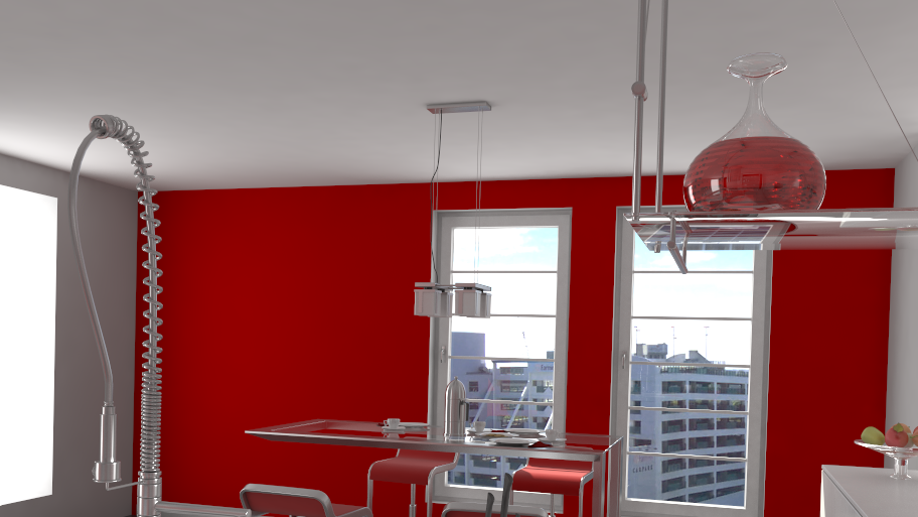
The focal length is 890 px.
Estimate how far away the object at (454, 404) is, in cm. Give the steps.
Endpoints: (455, 377), (453, 439)
Physical size ≈ 29.9 cm
Size in pixels = √((455 − 453)² + (439 − 377)²) = 62 px
Distance = focal length × physical size ÷ size in pixels = 890 × 29.9 ÷ 62 = 429.2 cm
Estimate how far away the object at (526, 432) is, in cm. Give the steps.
Endpoints: (506, 431), (545, 432)
Physical size ≈ 19.9 cm
Size in pixels = √((545 − 506)² + (432 − 431)²) = 39 px
Distance = focal length × physical size ÷ size in pixels = 890 × 19.9 ÷ 39 = 454.1 cm
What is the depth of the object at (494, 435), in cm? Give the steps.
Endpoints: (474, 436), (515, 434)
Physical size ≈ 19.9 cm
Size in pixels = √((515 − 474)² + (436 − 434)²) = 41 px
Distance = focal length × physical size ÷ size in pixels = 890 × 19.9 ÷ 41 = 432.0 cm
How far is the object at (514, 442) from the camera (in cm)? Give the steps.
Endpoints: (491, 440), (536, 442)
Physical size ≈ 20.2 cm
Size in pixels = √((536 − 491)² + (442 − 440)²) = 45 px
Distance = focal length × physical size ÷ size in pixels = 890 × 20.2 ÷ 45 = 399.5 cm
